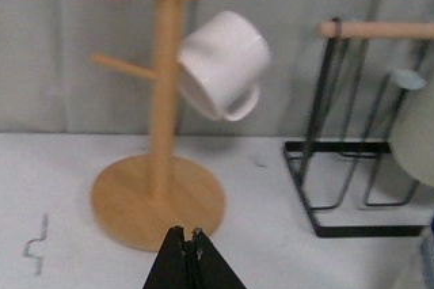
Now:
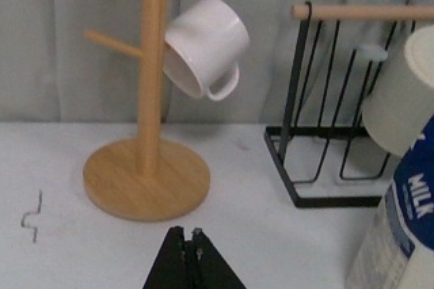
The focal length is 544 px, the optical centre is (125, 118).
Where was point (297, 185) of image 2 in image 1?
[319, 211]
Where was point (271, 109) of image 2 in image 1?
[291, 122]
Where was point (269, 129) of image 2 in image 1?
[288, 144]
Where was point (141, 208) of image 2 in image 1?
[152, 237]
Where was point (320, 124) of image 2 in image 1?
[344, 139]
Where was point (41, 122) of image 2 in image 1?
[47, 134]
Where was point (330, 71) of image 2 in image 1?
[356, 85]
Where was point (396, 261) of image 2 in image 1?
out of view
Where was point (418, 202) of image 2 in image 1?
out of view
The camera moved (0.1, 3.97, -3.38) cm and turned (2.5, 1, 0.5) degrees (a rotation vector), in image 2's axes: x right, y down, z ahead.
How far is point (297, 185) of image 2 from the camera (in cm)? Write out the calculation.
Same point in image 1: (319, 211)
Lens distortion: small
Corrected for the turn = (319, 211) rotated by (-2.5, -1, -0.5) degrees = (311, 233)
Shift in y = 233 - 185 = 48 px
Pixels from centre = 233 - 118 = 115 px
Depth = (focal length * move down - pixels from centre * move ahead) / shift = (544 * 3.97 - 115 * (-3.38)) / 48 = (2159.68 - (-388.7)) / 48 = 2548.38 / 48 = 53.1 cm
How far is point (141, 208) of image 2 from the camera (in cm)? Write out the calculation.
Same point in image 1: (152, 237)
Lens distortion: small
Corrected for the turn = (152, 237) rotated by (-2.5, -1, -0.5) degrees = (144, 262)
Shift in y = 262 - 208 = 54 px
Pixels from centre = 262 - 118 = 144 px
Depth = (focal length * move down - pixels from centre * move ahead) / shift = (544 * 3.97 - 144 * (-3.38)) / 54 = (2159.68 - (-486.72)) / 54 = 2646.4 / 54 = 49.0 cm
